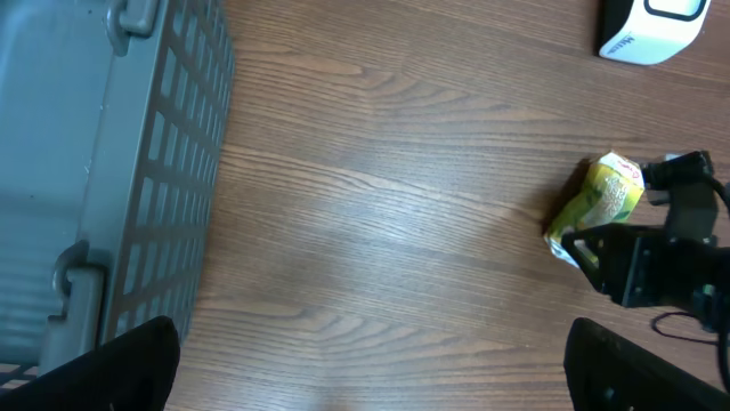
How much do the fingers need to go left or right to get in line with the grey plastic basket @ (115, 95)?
117 mm to the left
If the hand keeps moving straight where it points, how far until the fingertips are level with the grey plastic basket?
roughly 106 mm
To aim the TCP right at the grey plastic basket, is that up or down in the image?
up
